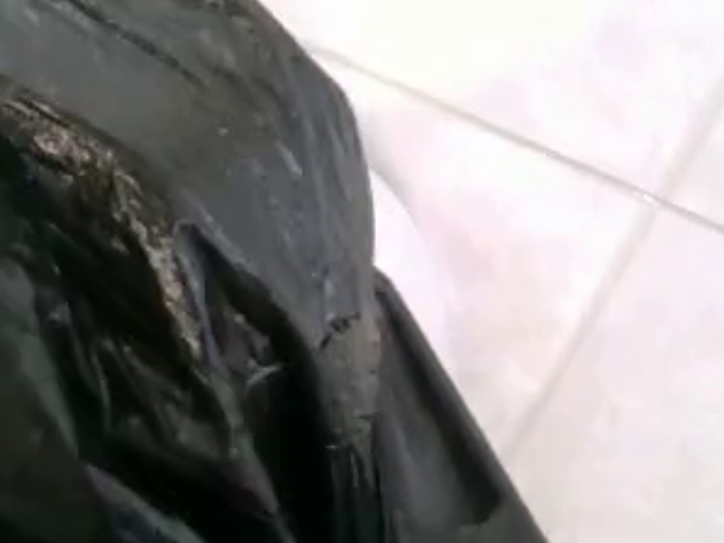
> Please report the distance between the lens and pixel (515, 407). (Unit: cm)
38.2 cm
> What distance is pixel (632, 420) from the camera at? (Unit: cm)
37.4 cm
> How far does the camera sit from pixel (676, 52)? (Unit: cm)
37.6 cm
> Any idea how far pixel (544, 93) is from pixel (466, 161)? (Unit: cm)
4.5 cm
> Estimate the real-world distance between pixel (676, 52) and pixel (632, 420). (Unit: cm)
16.3 cm
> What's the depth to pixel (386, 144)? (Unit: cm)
39.8 cm
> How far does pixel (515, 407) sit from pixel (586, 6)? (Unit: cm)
18.5 cm
